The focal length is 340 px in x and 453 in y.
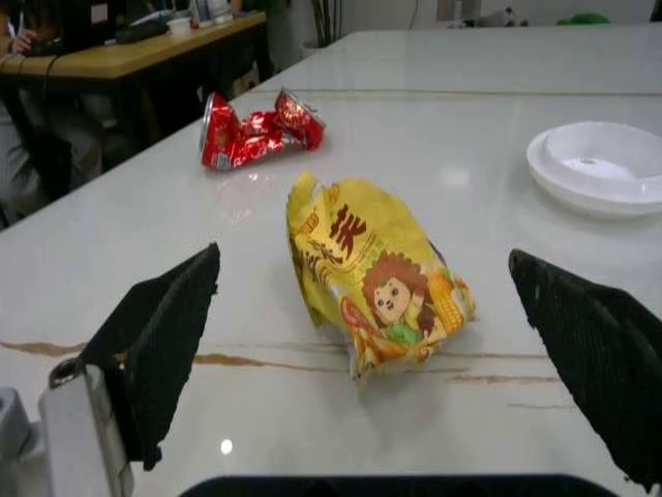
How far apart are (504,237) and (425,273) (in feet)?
0.300

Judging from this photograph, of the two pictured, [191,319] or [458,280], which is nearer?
[191,319]

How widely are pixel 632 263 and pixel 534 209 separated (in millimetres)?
59

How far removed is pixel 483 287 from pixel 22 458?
0.637ft

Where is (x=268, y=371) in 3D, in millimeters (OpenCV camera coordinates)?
(-31, 46, 167)

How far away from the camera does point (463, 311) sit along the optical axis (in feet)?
0.490

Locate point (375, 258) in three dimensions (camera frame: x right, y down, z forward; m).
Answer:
(0.023, 0.004, 0.166)

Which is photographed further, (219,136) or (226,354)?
(219,136)

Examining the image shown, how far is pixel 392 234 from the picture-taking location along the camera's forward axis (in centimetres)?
16.8

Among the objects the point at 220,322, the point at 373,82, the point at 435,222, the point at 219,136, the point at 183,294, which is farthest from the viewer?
the point at 373,82

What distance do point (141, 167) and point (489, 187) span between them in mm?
347

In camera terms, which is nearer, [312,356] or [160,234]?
[312,356]

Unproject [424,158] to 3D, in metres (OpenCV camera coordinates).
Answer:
(0.086, -0.060, 0.302)

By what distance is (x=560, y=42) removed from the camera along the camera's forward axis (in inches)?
20.32

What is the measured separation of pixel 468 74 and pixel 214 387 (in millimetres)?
447

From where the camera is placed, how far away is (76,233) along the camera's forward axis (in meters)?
0.280

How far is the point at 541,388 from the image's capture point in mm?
145

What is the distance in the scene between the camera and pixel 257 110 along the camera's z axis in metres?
0.451

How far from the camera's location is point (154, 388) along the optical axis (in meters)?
0.077

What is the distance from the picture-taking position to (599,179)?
0.210 m

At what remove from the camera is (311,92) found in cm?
47.9

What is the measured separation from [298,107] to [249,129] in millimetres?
53

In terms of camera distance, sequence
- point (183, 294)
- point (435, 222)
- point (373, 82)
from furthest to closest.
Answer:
point (373, 82) → point (435, 222) → point (183, 294)
